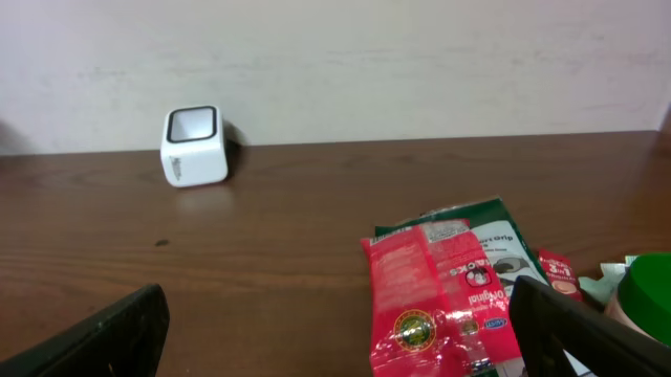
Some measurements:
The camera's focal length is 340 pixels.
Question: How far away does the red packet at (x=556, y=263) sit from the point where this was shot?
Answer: 0.319 meters

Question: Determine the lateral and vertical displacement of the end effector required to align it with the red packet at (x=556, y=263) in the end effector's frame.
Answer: right 0.210 meters, down 0.127 meters

